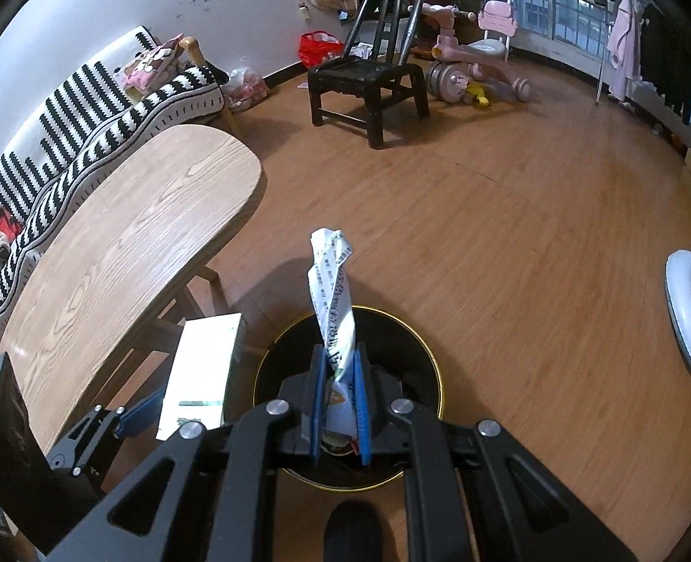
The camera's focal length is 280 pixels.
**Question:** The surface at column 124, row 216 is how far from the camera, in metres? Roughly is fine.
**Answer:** The range from the camera to the surface at column 124, row 216 is 0.30 meters.

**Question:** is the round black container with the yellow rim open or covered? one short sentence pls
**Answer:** It's open, with no lid on top.

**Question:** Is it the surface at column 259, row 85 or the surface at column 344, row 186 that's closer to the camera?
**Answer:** Depth-wise, of the surface at column 259, row 85 and the surface at column 344, row 186, the nearer is the surface at column 344, row 186.

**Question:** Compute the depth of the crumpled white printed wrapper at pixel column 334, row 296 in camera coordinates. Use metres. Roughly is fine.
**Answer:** The crumpled white printed wrapper at pixel column 334, row 296 appears at a camera distance of 0.13 meters.

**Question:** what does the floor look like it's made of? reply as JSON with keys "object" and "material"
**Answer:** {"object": "floor", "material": "wood or wood-look laminate"}

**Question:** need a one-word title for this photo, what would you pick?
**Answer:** Cleanup

